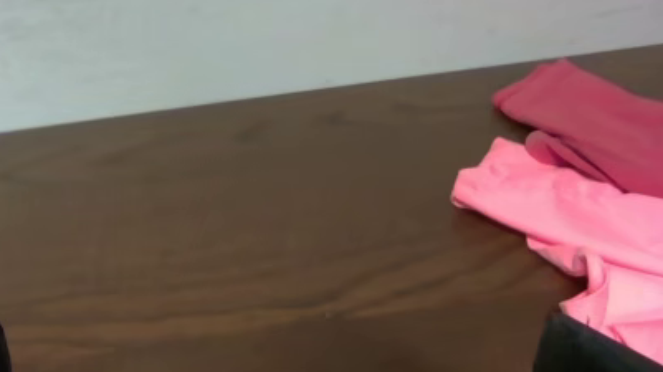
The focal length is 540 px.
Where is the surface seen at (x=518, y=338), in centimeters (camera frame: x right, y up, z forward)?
(10.0, -8.2, 30.8)

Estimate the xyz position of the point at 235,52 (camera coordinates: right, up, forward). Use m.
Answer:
(-0.104, 0.144, 0.564)

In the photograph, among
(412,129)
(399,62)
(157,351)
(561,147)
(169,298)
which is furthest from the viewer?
(399,62)

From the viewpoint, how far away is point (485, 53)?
0.62m

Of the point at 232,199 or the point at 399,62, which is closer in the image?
the point at 232,199

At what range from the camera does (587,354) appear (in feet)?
0.28

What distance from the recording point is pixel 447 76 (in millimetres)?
613

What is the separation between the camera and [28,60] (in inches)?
20.72

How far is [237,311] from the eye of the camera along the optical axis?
1.084 ft

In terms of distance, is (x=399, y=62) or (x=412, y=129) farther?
(x=399, y=62)

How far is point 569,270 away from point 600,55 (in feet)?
1.31

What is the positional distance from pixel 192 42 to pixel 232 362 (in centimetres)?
36.7

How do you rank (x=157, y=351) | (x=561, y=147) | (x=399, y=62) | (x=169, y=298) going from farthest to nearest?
(x=399, y=62) → (x=561, y=147) → (x=169, y=298) → (x=157, y=351)

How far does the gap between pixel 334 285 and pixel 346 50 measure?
320 millimetres

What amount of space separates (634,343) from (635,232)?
100mm

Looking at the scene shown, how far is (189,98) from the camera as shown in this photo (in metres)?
0.58

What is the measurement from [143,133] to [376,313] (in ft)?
1.11

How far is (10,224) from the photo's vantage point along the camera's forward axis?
0.42 meters

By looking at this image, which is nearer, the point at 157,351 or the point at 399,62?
the point at 157,351

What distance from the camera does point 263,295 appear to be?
0.34m

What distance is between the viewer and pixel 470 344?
0.30 metres

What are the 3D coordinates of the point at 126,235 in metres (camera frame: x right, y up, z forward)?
(-0.157, -0.038, 0.397)

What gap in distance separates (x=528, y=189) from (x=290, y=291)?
7.83 inches
